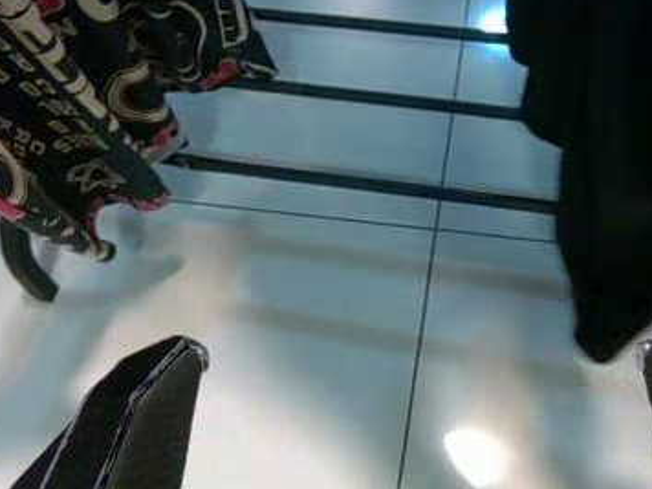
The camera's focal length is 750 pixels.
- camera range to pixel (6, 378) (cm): 87
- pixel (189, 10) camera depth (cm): 71
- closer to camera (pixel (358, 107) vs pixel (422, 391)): pixel (422, 391)
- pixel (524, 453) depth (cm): 75
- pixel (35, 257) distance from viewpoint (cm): 93
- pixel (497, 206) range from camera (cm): 87
